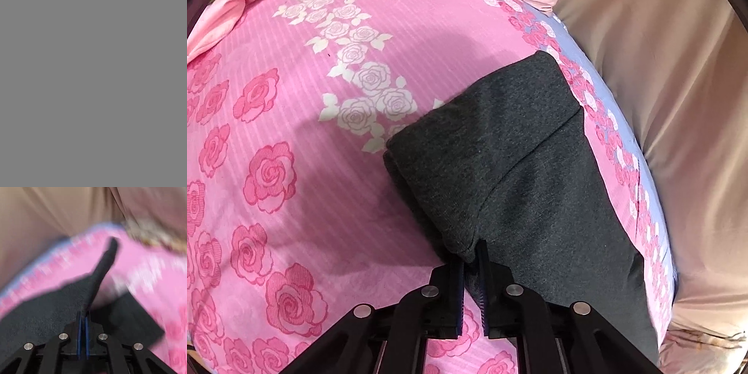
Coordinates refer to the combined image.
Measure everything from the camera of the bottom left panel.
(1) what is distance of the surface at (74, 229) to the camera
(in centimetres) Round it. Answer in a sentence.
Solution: From where the picture was taken, the surface at (74, 229) is about 44 centimetres away.
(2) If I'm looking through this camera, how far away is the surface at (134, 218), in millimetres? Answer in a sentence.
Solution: The camera is separated from the surface at (134, 218) by 350 millimetres.
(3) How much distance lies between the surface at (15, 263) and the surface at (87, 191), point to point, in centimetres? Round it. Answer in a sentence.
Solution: The distance from the surface at (15, 263) to the surface at (87, 191) is 45 centimetres.
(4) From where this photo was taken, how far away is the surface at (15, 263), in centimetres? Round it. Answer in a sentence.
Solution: The distance between the lens and the surface at (15, 263) is 44 centimetres.
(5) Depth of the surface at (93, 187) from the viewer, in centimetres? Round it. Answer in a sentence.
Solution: Along the camera's viewing axis, the surface at (93, 187) is 33 centimetres out.
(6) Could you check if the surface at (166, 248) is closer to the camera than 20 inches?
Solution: yes
